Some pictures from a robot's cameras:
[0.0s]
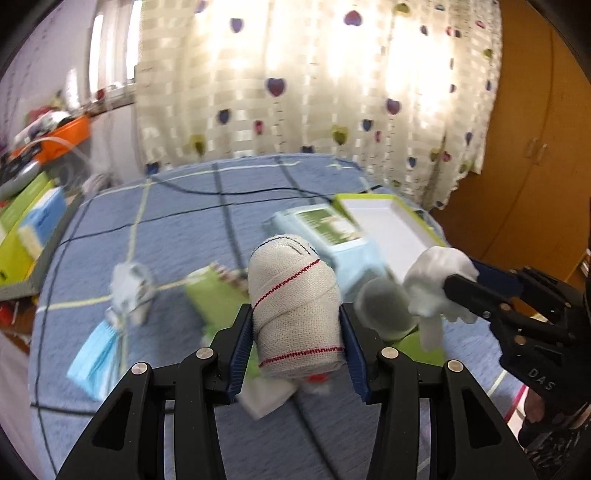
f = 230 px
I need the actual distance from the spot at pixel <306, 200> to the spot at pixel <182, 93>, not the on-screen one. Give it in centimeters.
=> 42.8
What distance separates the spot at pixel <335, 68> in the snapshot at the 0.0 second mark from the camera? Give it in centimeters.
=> 52.4
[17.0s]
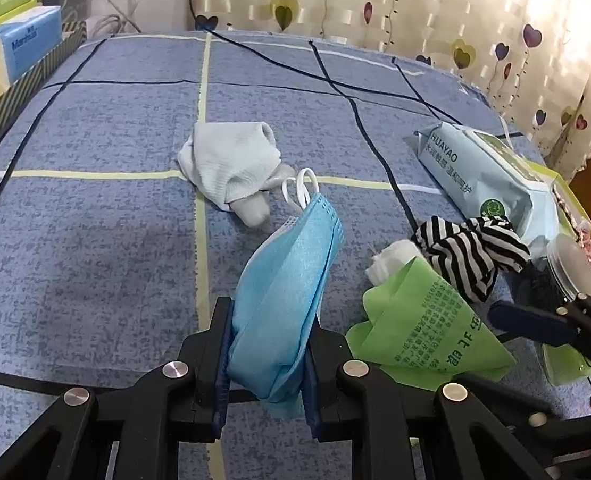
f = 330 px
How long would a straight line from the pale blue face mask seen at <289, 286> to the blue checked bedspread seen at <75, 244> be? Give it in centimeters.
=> 14.8
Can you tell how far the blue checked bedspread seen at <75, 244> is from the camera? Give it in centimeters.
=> 17.0
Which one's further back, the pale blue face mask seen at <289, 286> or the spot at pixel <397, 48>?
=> spot at pixel <397, 48>
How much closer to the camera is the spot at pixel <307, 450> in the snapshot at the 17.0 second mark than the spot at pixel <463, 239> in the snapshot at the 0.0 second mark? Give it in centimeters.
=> 76.8
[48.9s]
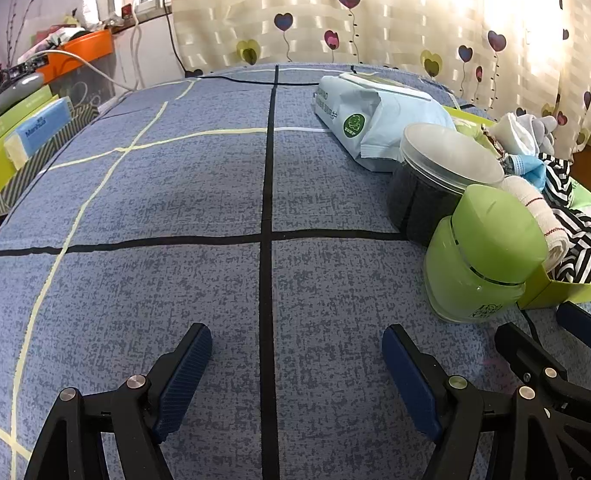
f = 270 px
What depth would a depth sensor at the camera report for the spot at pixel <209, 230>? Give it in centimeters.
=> 16.2
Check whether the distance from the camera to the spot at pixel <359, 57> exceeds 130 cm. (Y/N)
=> N
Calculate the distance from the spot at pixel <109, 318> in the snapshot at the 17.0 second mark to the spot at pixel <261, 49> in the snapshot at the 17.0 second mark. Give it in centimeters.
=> 43.3
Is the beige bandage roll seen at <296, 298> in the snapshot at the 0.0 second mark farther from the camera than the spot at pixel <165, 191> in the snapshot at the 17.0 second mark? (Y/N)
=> N
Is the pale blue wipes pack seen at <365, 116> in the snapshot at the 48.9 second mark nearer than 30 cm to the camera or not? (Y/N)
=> Y
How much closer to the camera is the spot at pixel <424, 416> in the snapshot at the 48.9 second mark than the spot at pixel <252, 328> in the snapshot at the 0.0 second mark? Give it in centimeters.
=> 4.7
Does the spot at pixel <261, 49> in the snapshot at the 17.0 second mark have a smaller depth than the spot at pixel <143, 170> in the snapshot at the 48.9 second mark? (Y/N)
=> N
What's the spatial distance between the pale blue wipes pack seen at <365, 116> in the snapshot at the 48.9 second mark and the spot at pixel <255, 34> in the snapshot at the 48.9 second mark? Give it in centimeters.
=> 44.6
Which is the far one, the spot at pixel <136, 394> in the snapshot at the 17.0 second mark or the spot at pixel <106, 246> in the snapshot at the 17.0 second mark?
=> spot at pixel <106, 246> in the snapshot at the 17.0 second mark
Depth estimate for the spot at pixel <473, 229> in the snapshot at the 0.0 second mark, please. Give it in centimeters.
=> 83.5
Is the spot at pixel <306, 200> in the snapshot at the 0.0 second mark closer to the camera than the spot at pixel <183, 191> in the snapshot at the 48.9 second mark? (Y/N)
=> N
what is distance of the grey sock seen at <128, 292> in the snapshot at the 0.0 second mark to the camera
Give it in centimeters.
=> 19.7
